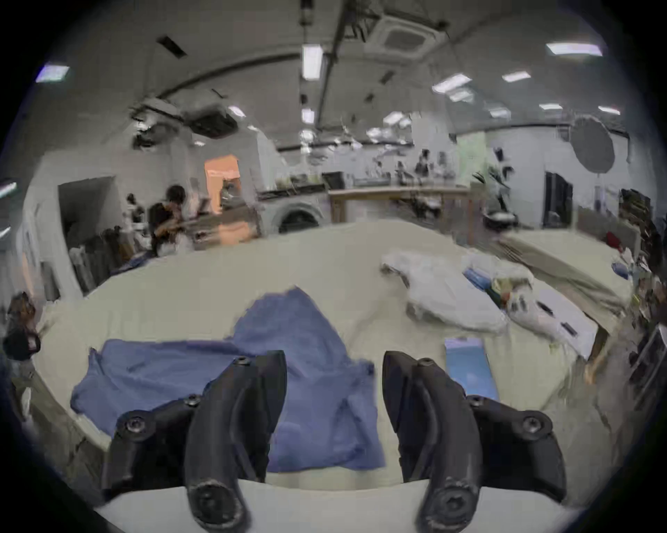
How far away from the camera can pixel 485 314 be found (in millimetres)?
313

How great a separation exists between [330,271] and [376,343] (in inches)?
13.34

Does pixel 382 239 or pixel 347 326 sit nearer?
pixel 347 326

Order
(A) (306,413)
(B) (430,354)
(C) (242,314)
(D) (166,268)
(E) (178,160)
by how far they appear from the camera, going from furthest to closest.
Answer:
(E) (178,160)
(D) (166,268)
(C) (242,314)
(B) (430,354)
(A) (306,413)

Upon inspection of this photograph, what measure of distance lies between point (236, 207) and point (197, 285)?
1.33 m

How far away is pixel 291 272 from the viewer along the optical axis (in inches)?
26.02

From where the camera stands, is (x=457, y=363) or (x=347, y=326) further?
(x=347, y=326)

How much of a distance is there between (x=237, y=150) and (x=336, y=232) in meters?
6.39

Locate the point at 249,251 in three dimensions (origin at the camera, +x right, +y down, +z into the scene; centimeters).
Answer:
(-43.6, -8.1, 96.6)

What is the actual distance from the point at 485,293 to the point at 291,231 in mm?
1552

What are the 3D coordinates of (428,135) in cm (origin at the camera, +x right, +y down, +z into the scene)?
(323.3, -448.1, 525.1)

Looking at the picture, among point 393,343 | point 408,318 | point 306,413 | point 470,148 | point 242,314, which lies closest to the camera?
point 306,413

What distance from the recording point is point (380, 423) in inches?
7.79

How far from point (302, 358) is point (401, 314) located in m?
0.22

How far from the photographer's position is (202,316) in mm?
440

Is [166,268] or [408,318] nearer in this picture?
[408,318]

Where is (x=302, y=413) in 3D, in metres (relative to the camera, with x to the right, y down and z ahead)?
(-0.043, 0.202, 0.221)

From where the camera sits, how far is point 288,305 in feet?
1.44

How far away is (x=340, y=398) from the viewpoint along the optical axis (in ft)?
0.78

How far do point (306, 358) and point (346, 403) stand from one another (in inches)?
4.24

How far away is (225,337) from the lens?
0.37 m

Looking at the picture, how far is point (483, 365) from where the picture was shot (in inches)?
8.99

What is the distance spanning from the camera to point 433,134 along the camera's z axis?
205.80 inches
